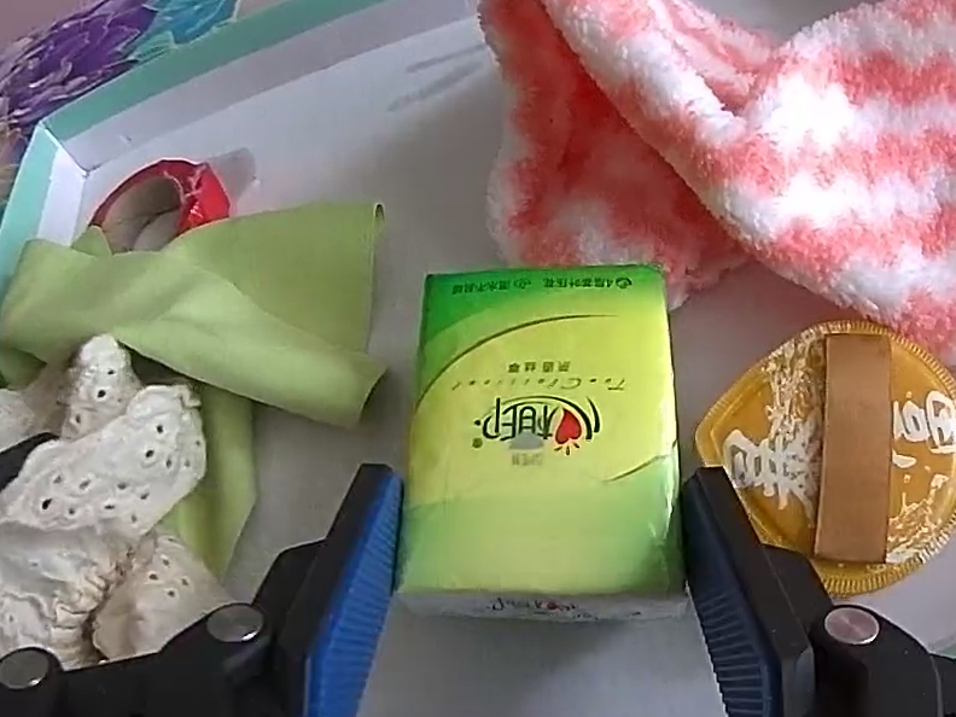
Operator: Leave the rightmost of the two items and take the other. Which one gets taken, the red tape roll or the round gold pouch?
Robot: the red tape roll
Operator: Which direction, left or right as seen by the camera, moves the red tape roll horizontally farther from the round gold pouch?
Robot: left
Operator: If you push the light green cloth located at <208, 307> toward the centre of the photo, on which side of it are you, right or left?
Robot: left
Operator: If a printer prints this photo starting from its bottom edge, which of the green tissue pack or the red tape roll gets printed first?
Robot: the green tissue pack
